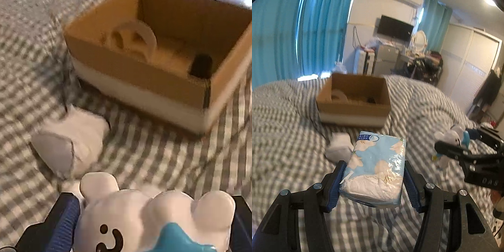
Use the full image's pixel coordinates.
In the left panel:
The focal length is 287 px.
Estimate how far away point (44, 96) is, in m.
0.39
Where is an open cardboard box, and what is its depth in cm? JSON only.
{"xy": [166, 49], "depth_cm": 48.5}
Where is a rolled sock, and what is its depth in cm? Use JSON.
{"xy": [71, 140], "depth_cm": 31.8}
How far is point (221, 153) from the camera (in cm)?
34.9
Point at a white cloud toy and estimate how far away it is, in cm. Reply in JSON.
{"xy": [147, 250], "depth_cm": 8.8}
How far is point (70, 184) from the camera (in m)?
0.32
